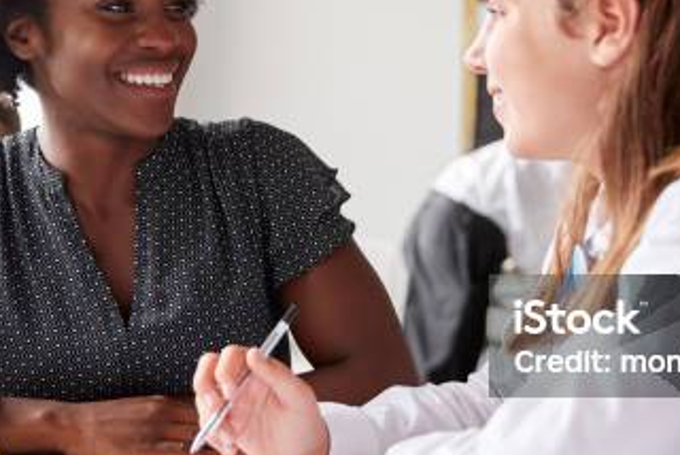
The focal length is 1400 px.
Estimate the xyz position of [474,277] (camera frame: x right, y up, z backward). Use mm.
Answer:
(342, -126, -3542)

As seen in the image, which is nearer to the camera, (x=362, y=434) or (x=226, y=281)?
(x=362, y=434)

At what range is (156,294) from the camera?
5.34 ft

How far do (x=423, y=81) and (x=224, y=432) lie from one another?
4.42m

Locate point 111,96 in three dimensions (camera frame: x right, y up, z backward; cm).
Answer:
(-28, 16, -169)

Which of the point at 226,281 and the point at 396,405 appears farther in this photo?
the point at 226,281

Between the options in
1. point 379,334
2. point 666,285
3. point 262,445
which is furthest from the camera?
point 379,334

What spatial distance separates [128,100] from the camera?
1688mm

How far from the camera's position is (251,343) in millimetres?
1662

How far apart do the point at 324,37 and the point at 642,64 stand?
4629mm

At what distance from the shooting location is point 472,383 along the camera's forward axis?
1.35 metres

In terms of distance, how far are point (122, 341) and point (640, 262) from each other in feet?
2.52

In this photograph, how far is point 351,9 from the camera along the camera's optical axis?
5.64 metres

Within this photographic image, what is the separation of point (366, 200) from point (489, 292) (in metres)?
2.14

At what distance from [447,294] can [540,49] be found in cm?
241

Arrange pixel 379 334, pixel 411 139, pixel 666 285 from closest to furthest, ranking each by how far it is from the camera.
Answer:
1. pixel 666 285
2. pixel 379 334
3. pixel 411 139

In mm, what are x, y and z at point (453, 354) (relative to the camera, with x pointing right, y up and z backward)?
(289, -321, -3551)

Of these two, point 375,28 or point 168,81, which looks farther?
point 375,28

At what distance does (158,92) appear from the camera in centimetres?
170

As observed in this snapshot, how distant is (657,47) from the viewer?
110cm

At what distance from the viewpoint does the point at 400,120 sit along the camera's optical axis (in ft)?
18.3

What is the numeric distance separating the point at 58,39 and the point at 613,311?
943 mm

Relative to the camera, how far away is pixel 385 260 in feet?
11.3
